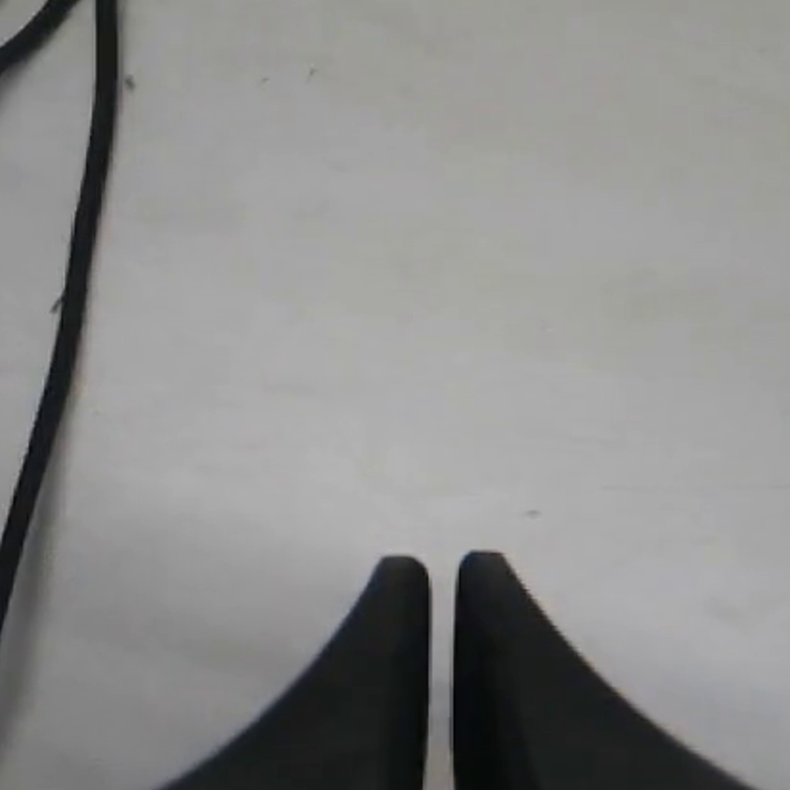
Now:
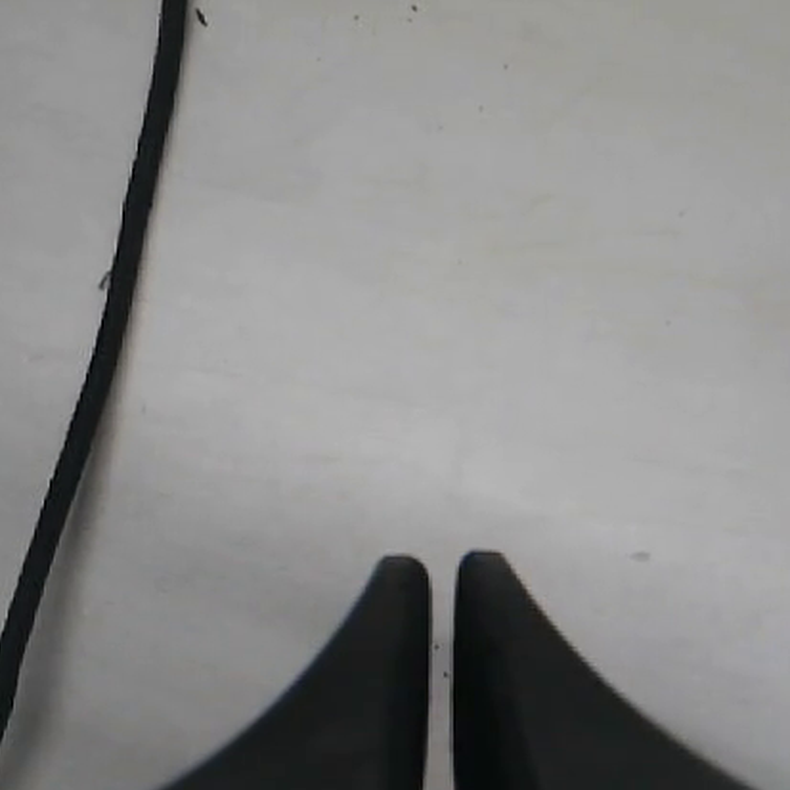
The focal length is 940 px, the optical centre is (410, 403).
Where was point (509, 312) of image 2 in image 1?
[402, 316]
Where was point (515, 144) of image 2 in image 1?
[401, 179]
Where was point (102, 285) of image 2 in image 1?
[55, 309]
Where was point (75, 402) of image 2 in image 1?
[34, 409]
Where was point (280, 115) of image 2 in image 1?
[202, 161]
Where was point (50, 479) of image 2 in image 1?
[15, 474]
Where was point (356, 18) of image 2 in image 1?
[263, 79]
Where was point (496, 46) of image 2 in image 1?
[381, 100]
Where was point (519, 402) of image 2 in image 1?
[413, 390]
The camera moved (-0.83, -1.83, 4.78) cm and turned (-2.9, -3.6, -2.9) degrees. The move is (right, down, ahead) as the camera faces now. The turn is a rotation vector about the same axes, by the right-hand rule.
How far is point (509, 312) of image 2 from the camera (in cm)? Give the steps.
In image 1: (402, 316)
Lens distortion: small
Without the rotation = (402, 316) rotated by (2.9, 3.6, 2.9) degrees = (467, 269)
Parallax in y = 269 − 312 = -43 px
Pixels from centre = 269 − 403 = -134 px
Depth = (focal length × move down − pixels from centre × move ahead) ÷ parallax = (940 × (-1.83) − (-134) × 4.78) ÷ (-43) = (-1720.2 − (-640.52)) ÷ (-43) = -1079.68 ÷ (-43) = 25.1 cm
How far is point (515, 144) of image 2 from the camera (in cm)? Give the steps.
In image 1: (401, 179)
Lens distortion: small
Without the rotation = (401, 179) rotated by (2.9, 3.6, 2.9) degrees = (473, 129)
Parallax in x = 473 − 515 = -42 px
Pixels from centre = 473 − 410 = 63 px
Depth = (focal length × move right − pixels from centre × move ahead) ÷ parallax = (940 × (-0.83) − 63 × 4.78) ÷ (-42) = (-780.2 − 301.14) ÷ (-42) = -1081.34 ÷ (-42) = 25.7 cm
